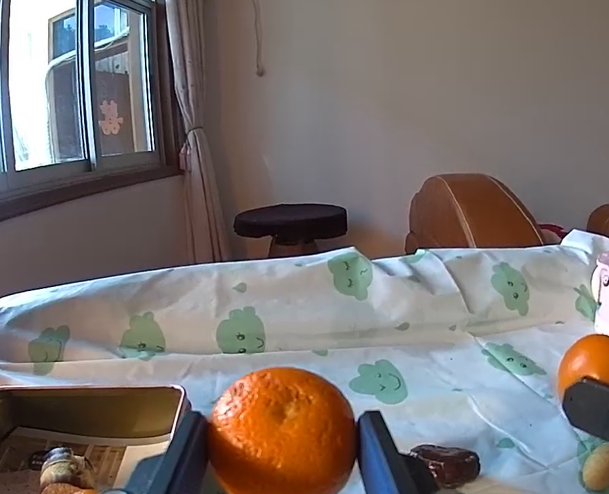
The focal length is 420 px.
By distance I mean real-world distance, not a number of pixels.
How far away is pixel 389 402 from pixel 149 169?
2.013m

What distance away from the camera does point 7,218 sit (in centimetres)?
110.2

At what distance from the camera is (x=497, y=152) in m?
2.291

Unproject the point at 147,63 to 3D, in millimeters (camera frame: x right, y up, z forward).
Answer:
(-844, 1061, 2042)

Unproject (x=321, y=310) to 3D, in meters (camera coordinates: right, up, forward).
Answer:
(0.016, -0.058, 0.379)

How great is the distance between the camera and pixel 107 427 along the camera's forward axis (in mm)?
232

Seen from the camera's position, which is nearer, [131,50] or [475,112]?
[131,50]

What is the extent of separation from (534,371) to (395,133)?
7.393 ft

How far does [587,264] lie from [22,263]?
149.1 cm

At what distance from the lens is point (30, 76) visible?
4.232 ft

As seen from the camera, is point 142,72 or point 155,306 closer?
point 155,306

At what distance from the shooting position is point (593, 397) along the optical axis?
0.106m

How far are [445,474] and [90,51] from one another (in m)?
1.998

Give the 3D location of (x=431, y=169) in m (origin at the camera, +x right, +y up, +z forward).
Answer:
(0.762, 0.483, 2.392)

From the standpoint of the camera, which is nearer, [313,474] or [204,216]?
[313,474]

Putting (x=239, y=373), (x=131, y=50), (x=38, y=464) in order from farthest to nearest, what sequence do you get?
(x=131, y=50) → (x=239, y=373) → (x=38, y=464)

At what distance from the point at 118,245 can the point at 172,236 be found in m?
0.488

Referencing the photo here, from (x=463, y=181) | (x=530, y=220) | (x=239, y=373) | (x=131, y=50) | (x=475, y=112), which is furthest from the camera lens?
(x=475, y=112)

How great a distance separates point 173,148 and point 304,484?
237.4cm

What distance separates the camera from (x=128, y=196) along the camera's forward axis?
1803 millimetres

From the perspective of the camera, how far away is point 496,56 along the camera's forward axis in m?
2.152

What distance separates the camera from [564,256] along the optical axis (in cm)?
45.0

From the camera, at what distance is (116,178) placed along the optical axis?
171.9 cm
